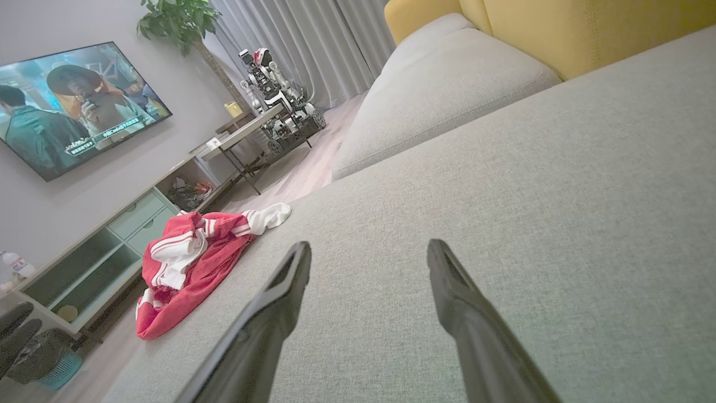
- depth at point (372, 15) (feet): 10.2
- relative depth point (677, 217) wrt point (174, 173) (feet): -7.8
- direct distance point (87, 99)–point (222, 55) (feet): 5.6
